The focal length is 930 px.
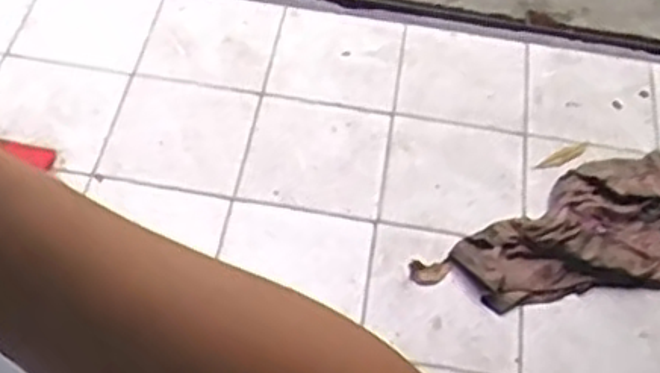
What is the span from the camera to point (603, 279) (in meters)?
1.250

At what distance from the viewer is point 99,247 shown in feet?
1.208

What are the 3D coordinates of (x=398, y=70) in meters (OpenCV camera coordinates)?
(0.110, -0.185, 1.479)

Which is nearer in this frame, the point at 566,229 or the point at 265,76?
the point at 566,229

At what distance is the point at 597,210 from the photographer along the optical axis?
1.292 metres

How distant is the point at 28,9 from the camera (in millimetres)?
1496

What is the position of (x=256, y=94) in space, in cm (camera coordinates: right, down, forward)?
(-11.4, -14.2, 143.3)

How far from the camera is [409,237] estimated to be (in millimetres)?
1273

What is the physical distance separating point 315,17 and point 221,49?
0.169 meters

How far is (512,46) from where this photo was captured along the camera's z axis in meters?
1.529

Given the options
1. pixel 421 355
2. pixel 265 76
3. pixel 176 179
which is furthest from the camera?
pixel 265 76

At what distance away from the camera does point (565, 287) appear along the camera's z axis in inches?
48.87

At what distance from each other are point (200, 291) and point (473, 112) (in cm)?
107.9

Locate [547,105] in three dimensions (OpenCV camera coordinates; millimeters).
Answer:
(337, -126, 1437)

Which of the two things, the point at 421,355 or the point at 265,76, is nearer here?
the point at 421,355

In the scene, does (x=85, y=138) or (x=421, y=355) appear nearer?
(x=421, y=355)

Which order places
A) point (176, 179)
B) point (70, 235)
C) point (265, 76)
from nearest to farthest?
point (70, 235), point (176, 179), point (265, 76)

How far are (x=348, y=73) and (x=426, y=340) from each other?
0.486 m

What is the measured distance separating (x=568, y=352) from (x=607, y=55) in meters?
0.563

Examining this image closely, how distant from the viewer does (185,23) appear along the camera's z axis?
58.28 inches

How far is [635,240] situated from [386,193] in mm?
346

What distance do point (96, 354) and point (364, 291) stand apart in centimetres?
86.3

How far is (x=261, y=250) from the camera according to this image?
124.1cm
